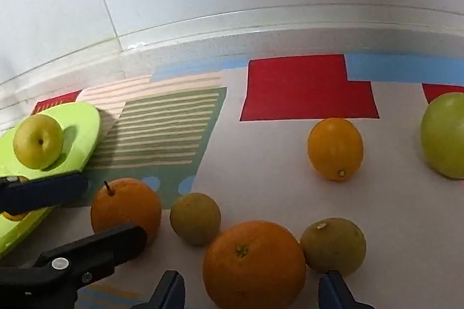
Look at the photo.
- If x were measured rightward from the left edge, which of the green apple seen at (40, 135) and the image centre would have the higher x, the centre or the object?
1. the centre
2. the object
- 1
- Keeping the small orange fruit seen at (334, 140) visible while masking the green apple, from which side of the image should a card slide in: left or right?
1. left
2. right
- 1
